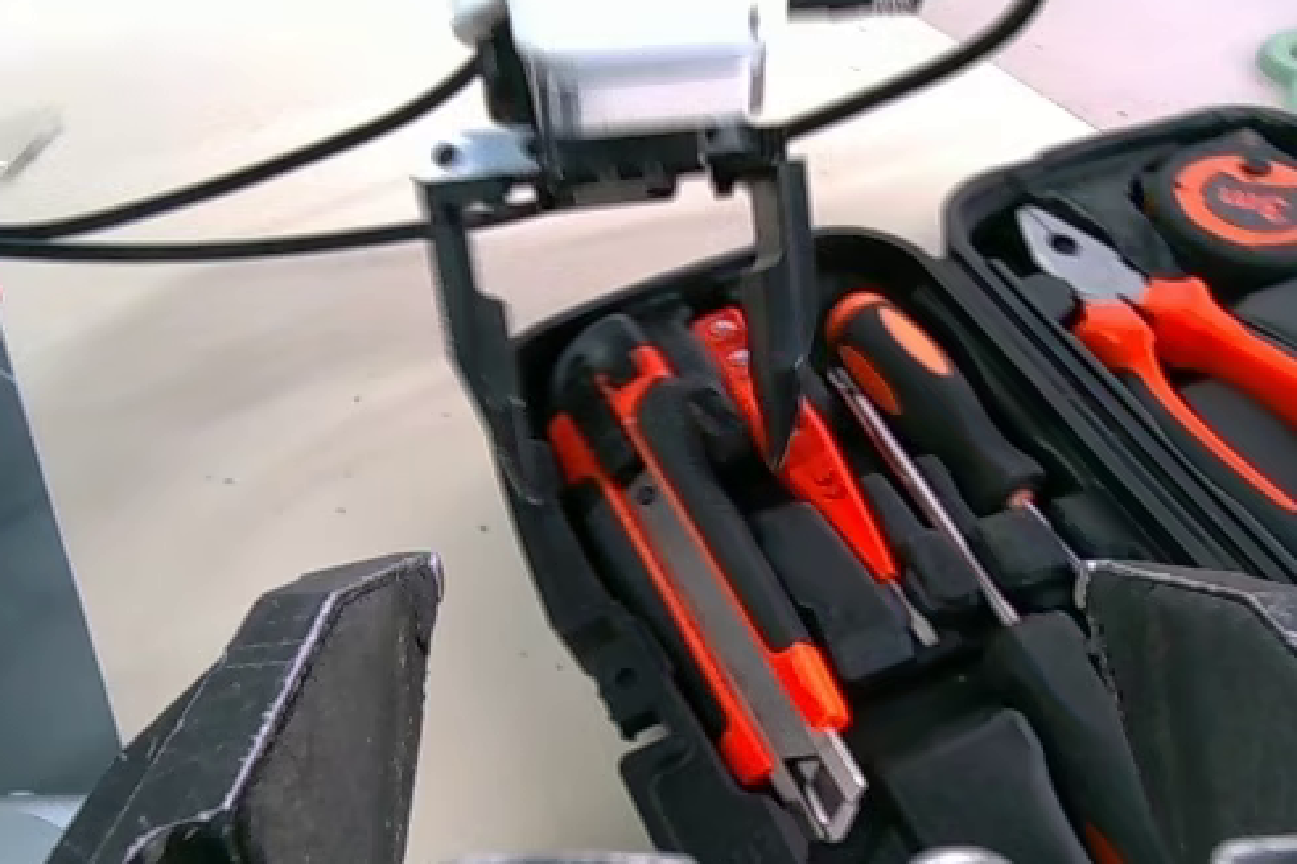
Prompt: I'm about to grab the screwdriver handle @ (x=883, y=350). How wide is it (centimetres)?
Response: 2.2 centimetres

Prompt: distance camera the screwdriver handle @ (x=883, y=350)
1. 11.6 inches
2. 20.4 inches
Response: 1.

